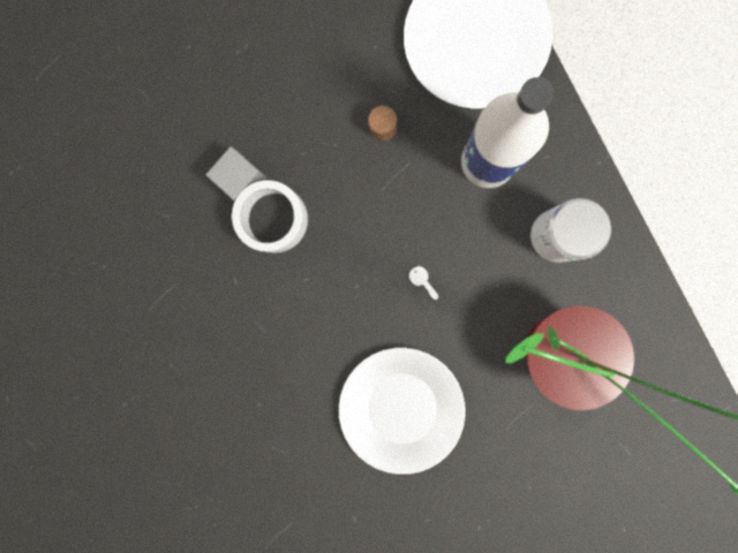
If you measured straight from the plate @ (x=476, y=46) to the spot at (x=413, y=9) with a ruler, what would you get? -> About 10.2 cm
is the key @ (x=422, y=280) further away than 50 cm from cam -> Yes
distance from camera to the plate @ (x=476, y=46)? -> About 83.8 cm
Give an estimate of the distance between the key @ (x=422, y=280) and the cylinder @ (x=382, y=123). -> About 22.3 cm
How far away does the cylinder @ (x=382, y=123) sit from the point where this was shot? -> About 80.6 cm
Find the distance between the spot at (x=349, y=356) and the camera. -> About 84.8 cm
So how far is the spot at (x=537, y=483) from the spot at (x=349, y=356)? -> About 31.6 cm
Estimate the distance that separates the spot at (x=589, y=234) and the spot at (x=242, y=491). -> About 59.0 cm
